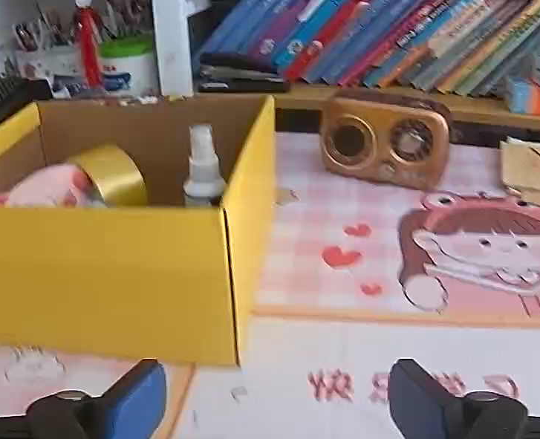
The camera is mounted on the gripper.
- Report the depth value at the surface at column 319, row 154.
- Roughly 66.3 centimeters.
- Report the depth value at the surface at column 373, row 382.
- Roughly 34.3 centimeters.
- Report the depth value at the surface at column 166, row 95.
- Roughly 74.4 centimeters.
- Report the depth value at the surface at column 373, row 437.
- Roughly 30.4 centimeters.
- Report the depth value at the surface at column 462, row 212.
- Roughly 53.8 centimeters.
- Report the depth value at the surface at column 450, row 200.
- Roughly 55.9 centimeters.
